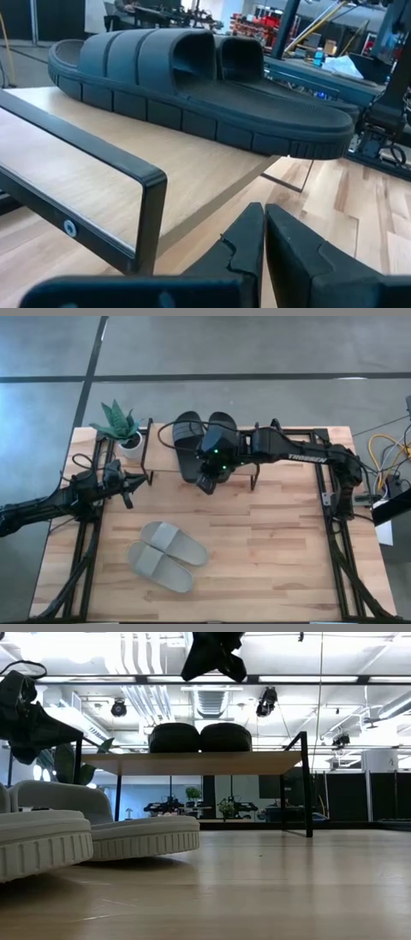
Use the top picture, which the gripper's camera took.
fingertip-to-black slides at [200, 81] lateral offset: 1.8 in to the left.
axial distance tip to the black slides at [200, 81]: 7.3 in.
